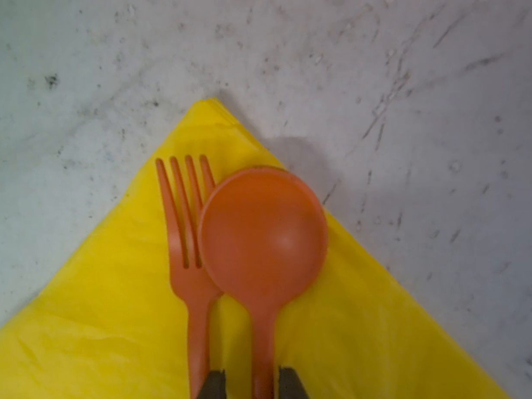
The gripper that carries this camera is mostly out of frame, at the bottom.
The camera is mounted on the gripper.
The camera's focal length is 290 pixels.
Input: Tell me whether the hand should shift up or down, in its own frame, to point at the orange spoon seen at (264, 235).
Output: Up.
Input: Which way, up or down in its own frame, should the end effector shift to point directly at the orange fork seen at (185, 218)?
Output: Up.
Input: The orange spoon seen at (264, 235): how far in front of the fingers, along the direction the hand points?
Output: Approximately 1.7 centimetres.
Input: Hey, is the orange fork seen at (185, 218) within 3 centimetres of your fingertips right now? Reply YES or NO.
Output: NO
